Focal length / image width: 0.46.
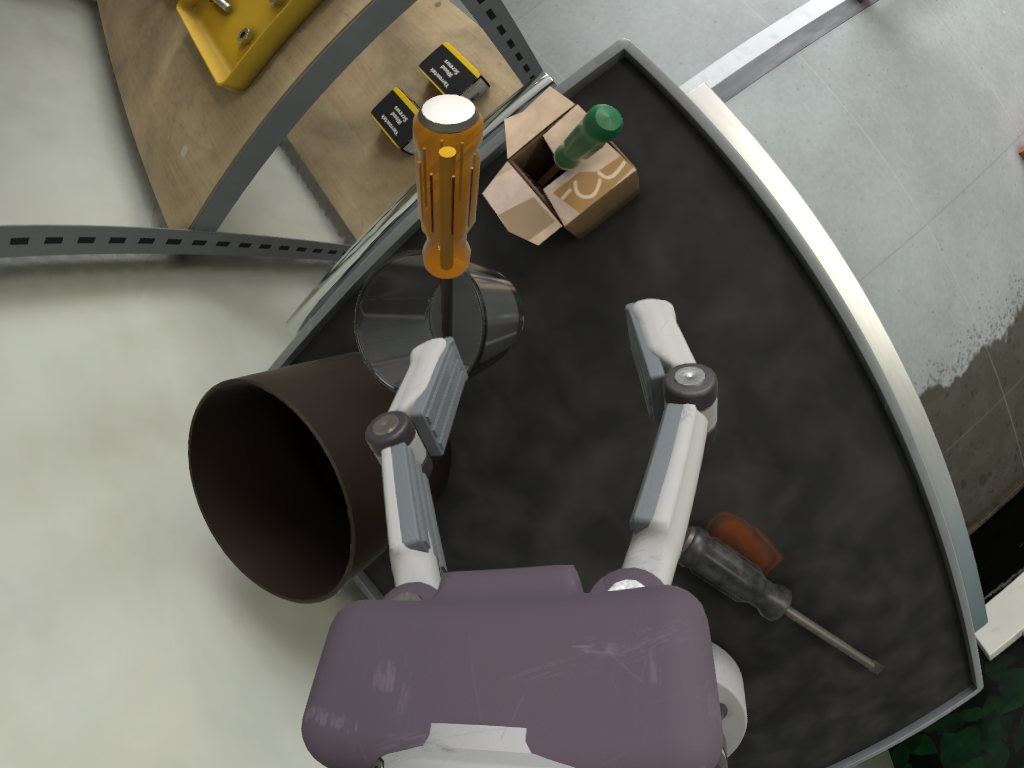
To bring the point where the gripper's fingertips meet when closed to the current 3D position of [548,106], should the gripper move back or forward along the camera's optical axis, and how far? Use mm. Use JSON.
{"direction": "forward", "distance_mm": 107}

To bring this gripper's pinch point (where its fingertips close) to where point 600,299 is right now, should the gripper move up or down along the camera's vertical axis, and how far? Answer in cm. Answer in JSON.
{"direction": "up", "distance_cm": 5.1}

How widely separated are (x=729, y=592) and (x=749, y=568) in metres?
0.023

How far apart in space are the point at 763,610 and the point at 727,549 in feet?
0.192

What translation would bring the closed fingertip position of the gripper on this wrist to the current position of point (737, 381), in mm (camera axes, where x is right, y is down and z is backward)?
(140, 3, -160)

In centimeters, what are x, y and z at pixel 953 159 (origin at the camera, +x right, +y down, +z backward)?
(127.9, -65.0, -83.9)

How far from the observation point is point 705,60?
102.5 centimetres

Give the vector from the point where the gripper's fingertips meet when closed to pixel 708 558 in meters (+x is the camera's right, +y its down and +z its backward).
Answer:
(0.124, 0.122, -0.157)

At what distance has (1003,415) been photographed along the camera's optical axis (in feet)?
2.965

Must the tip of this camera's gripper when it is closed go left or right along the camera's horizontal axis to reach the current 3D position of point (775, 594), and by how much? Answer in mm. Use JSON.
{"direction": "right", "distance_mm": 181}

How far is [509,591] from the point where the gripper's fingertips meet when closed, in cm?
7.6

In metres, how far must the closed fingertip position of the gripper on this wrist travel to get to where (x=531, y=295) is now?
0.199

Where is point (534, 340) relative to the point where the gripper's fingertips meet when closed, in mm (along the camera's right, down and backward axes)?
(7, -25, -196)

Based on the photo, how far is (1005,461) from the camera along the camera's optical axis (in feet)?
3.000

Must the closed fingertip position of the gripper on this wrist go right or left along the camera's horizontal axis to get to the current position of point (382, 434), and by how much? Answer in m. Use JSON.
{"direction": "left", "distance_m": 0.038}

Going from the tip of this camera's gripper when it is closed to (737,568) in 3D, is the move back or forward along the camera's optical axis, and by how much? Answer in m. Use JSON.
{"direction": "forward", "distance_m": 0.156}

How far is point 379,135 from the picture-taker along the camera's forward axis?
0.789 meters

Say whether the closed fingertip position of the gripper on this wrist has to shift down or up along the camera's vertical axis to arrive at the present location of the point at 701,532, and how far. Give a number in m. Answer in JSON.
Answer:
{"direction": "down", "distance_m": 0.105}

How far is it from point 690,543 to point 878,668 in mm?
235

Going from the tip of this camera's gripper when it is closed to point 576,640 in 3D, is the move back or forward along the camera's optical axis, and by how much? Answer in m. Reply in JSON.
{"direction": "back", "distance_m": 0.079}
